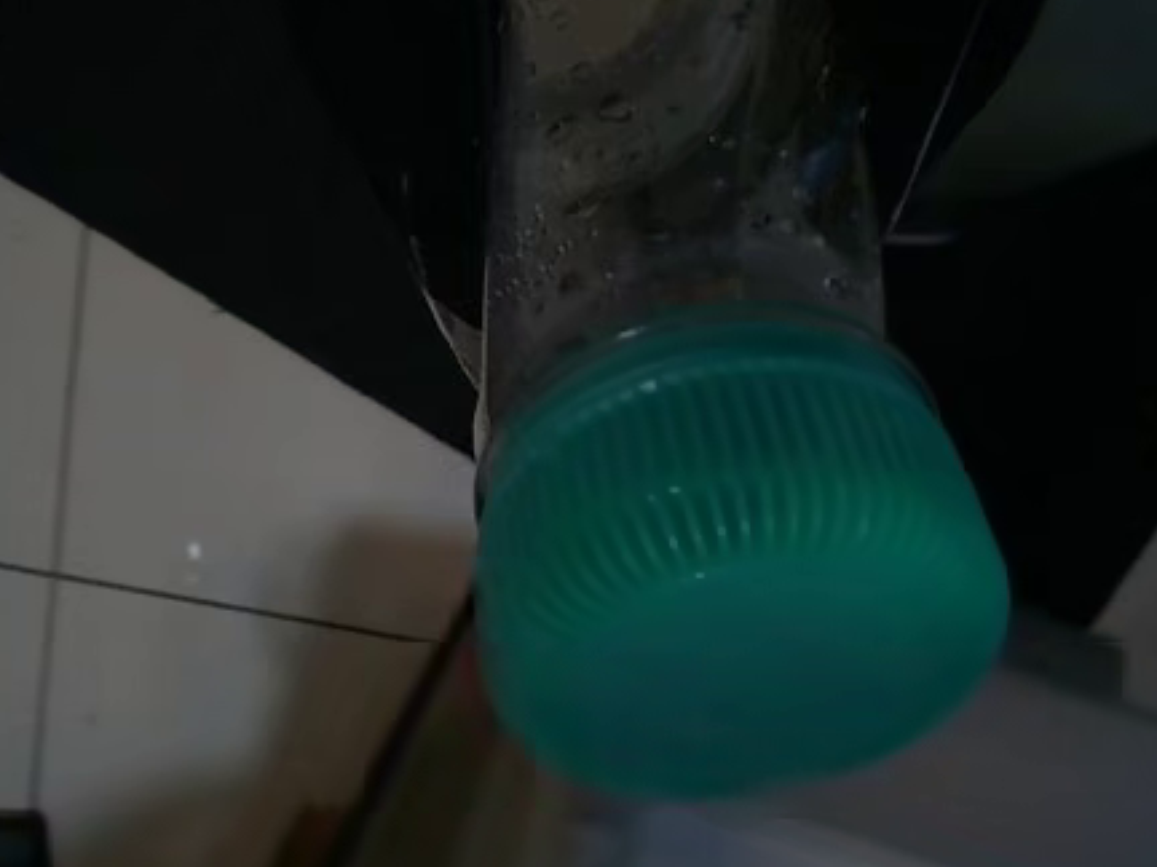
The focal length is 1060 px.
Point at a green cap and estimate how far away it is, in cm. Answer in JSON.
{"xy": [740, 576], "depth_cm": 5.7}
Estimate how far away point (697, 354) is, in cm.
6.0
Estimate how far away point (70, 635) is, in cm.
70.3
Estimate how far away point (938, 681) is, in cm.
6.4
